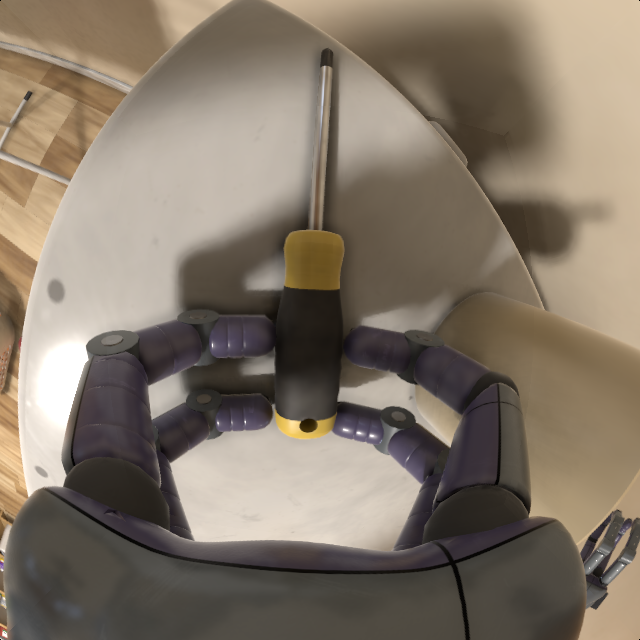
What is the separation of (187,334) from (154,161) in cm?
8.0

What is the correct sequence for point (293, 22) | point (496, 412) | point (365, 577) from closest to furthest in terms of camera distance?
point (365, 577) → point (496, 412) → point (293, 22)

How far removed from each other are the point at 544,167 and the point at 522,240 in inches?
6.86

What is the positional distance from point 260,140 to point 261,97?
0.94 inches

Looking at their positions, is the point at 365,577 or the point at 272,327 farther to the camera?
the point at 272,327

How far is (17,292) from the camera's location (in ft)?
2.002

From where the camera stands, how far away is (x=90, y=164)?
0.080m

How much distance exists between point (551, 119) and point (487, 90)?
6.6 centimetres

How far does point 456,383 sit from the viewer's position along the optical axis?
9.0 centimetres

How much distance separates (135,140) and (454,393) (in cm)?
17.2

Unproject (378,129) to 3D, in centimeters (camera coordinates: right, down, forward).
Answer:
(3.1, -10.1, 11.8)

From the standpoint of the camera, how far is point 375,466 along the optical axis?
20.3cm

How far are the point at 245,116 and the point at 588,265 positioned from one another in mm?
442

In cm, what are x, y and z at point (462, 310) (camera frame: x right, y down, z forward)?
(9.3, -0.6, 16.1)

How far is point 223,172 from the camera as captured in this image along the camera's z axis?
4.10 inches

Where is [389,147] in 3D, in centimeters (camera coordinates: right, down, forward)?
(3.8, -9.3, 12.3)

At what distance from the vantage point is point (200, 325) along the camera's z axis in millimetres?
102

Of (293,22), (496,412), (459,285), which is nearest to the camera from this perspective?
(496,412)

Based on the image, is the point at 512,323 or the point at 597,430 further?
the point at 512,323

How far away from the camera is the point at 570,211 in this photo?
20.7 cm

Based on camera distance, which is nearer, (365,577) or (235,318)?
(365,577)

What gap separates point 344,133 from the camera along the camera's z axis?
114mm

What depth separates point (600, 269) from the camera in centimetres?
22.9
